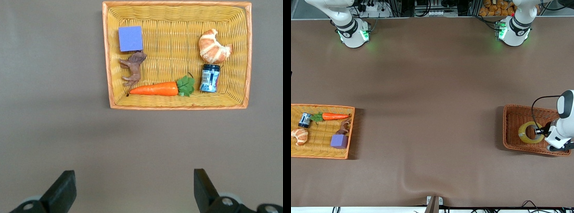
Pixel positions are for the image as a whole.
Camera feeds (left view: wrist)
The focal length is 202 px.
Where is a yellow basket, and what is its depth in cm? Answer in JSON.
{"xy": [177, 104], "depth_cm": 57.8}
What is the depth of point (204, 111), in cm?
63.2
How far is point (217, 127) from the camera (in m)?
0.642
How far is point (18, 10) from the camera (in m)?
0.573
